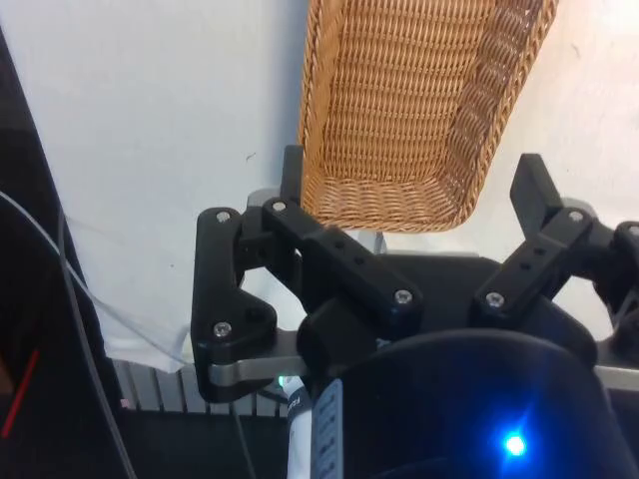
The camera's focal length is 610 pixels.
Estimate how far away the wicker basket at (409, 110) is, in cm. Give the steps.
Real size ≈ 18.7 cm
Edge pixels: (302, 116), (509, 116)
Apparent size = 509 - 302 = 207 px
Distance = focal length · real size / apparent size = 610 · 18.7 / 207 = 55.1 cm
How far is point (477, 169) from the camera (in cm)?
59.1
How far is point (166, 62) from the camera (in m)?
0.584
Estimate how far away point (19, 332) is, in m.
1.010
